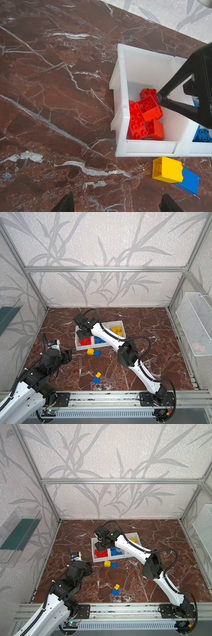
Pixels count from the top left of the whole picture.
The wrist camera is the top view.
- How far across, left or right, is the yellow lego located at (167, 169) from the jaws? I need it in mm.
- 86 mm right, roughly.
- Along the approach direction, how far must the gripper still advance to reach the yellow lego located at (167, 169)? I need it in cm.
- 11.3 cm.
